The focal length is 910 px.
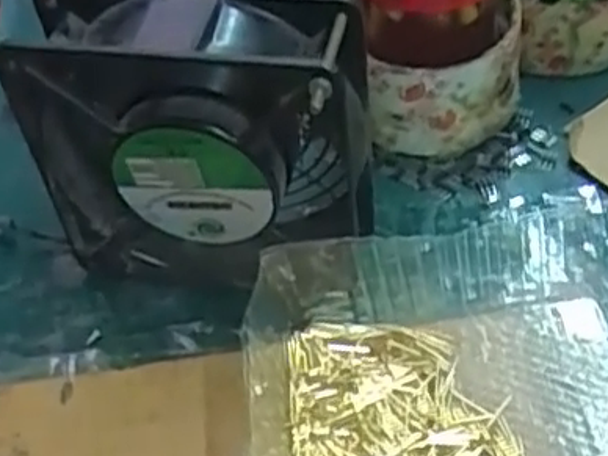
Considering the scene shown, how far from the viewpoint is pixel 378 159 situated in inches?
16.16

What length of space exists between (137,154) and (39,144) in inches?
1.82

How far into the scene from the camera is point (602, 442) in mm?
308

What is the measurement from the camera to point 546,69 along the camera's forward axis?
0.432 metres

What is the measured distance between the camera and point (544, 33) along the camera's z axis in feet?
1.380

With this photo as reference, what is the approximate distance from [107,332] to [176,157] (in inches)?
3.44

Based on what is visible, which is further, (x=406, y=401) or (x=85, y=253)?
(x=85, y=253)

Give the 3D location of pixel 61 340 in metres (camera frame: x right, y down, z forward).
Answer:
(-0.096, 0.045, 0.368)

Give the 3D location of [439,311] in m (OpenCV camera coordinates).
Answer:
(0.053, 0.032, 0.353)

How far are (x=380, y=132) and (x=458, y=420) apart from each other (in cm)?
14.6

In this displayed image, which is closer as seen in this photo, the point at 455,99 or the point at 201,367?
the point at 201,367

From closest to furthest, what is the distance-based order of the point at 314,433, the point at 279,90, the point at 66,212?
the point at 279,90
the point at 314,433
the point at 66,212

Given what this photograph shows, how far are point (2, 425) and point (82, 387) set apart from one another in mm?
31

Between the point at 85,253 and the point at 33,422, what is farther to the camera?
the point at 85,253

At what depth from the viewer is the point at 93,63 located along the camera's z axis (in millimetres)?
299

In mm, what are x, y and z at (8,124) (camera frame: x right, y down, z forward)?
(-141, -49, 439)

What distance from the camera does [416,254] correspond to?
366 mm

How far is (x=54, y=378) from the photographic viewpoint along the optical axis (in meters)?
0.356

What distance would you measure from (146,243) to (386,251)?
96 millimetres

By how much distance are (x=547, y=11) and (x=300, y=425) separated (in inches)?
8.78

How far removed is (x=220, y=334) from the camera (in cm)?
35.9

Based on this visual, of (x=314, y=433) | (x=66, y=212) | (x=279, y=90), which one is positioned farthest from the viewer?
(x=66, y=212)

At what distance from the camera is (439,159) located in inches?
16.05
